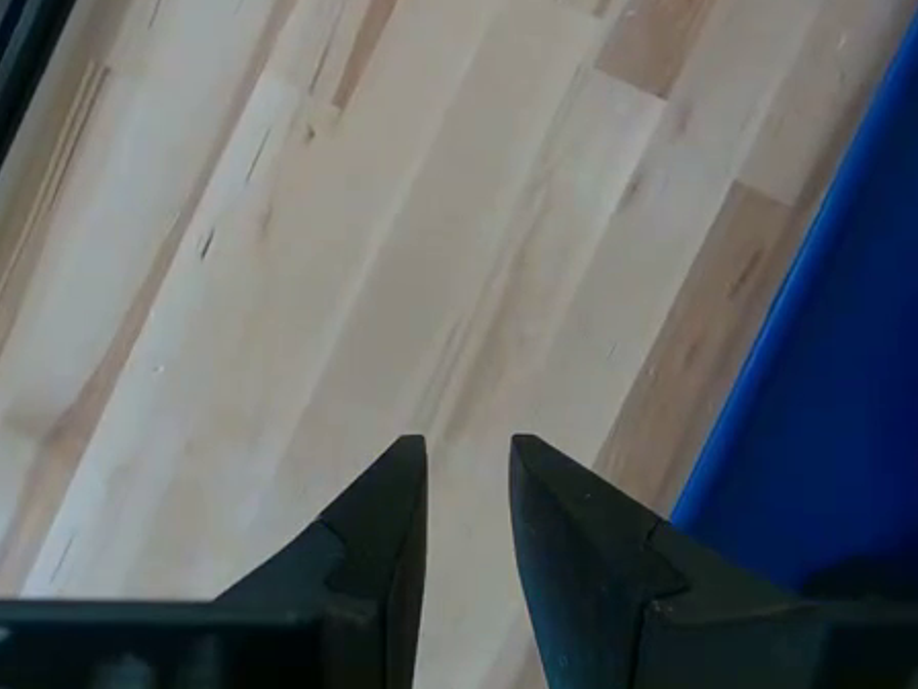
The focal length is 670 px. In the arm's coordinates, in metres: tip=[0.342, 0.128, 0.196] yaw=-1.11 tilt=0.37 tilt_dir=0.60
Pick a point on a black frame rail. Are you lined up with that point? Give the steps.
Black frame rail: at (33, 7)
Going straight down, the gripper lands at: (463, 400)
Gap right in the image ≈ -0.201 m
Gap up in the image ≈ 0.188 m
Image right, in the arm's axes = (cos(yaw), sin(yaw)) = (cos(-1.11), sin(-1.11)) = (0.445, -0.896)
Image up, in the arm's axes = (-sin(yaw), cos(yaw)) = (0.896, 0.445)
Move = gap right × image right + gap up × image up = -0.201 × (0.445, -0.896) + 0.188 × (0.896, 0.445) = (0.079, 0.264) m
Target = tip + move = (0.342, 0.128) + (0.079, 0.264) = (0.421, 0.392) m
Length of the move = √(0.079² + 0.264²) = 0.276 m
Lined up (within 0.02 m)? 0.276 ≥ 0.02, so no
